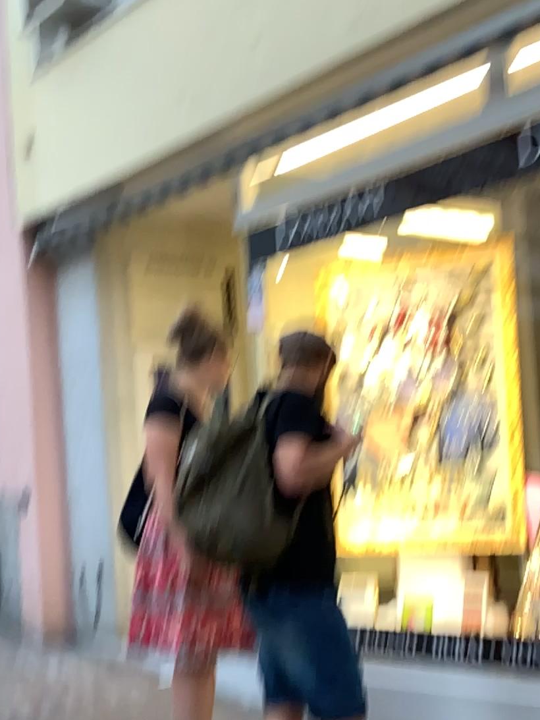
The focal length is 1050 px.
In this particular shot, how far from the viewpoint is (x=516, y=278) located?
465 cm

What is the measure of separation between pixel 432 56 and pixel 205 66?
4.30 feet

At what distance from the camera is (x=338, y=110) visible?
13.5 ft

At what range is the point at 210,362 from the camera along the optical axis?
12.6 ft

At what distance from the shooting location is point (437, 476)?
4.78m

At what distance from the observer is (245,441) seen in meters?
3.07

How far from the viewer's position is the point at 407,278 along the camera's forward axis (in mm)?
4895

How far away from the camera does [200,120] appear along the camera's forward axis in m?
4.76

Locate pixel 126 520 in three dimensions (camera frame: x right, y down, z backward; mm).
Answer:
(-509, 570, -3714)

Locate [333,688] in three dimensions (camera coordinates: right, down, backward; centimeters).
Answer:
(19, 95, -301)

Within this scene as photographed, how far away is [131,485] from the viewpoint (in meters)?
3.70

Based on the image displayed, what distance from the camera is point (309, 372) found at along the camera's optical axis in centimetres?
311

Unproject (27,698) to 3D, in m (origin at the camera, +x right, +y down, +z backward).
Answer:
(-1.00, 1.40, -4.30)

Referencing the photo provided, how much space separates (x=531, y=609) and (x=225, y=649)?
145 cm
